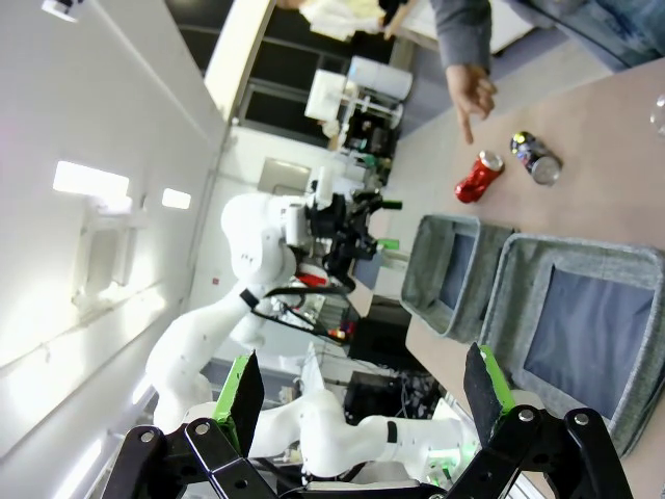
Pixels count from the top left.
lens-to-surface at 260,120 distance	16.8 feet
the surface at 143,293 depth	12.1 feet
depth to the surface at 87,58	6.2 feet
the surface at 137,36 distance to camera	7.9 feet
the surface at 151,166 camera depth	10.9 feet
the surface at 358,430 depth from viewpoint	2.6 feet
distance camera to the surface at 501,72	7.9 feet
